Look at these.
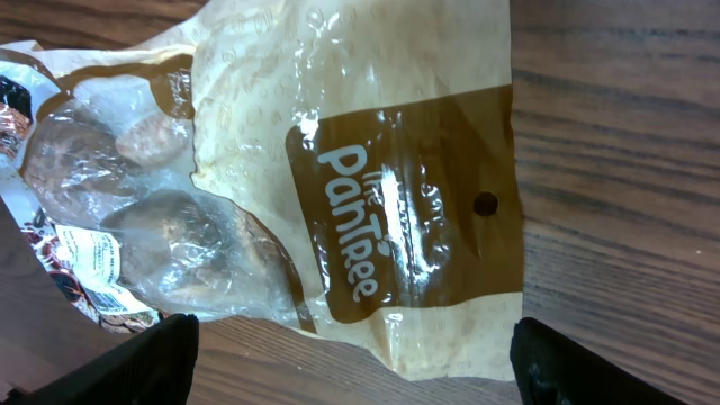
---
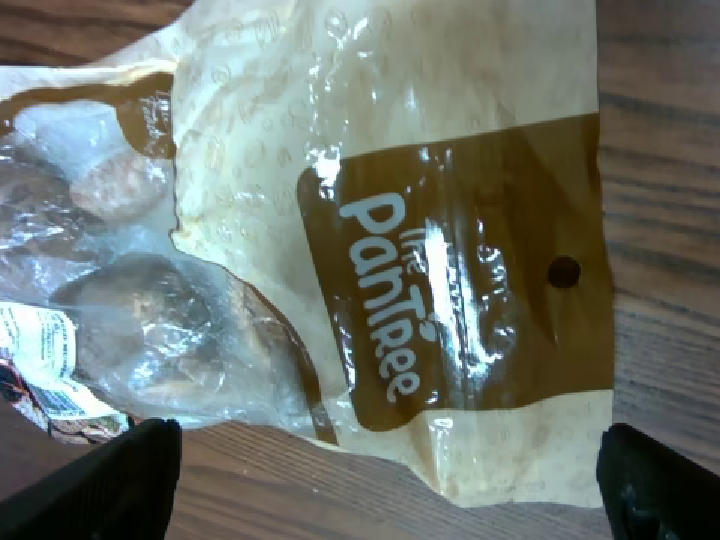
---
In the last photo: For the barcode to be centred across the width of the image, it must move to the right.
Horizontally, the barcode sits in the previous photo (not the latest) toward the left.
